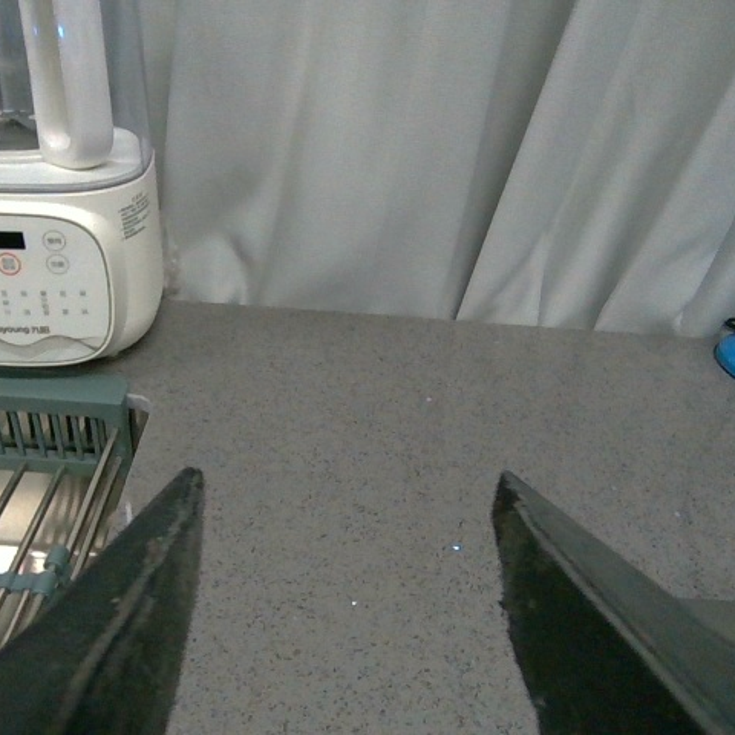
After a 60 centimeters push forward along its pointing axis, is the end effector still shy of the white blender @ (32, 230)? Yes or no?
no
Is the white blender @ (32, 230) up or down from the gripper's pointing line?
Move the gripper down.
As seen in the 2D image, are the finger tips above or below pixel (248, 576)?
The finger tips appear above pixel (248, 576) in the 2D image.
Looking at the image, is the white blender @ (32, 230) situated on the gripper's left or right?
Hmm, left.
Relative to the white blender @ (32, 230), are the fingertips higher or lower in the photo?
The fingertips are lower in the photo.
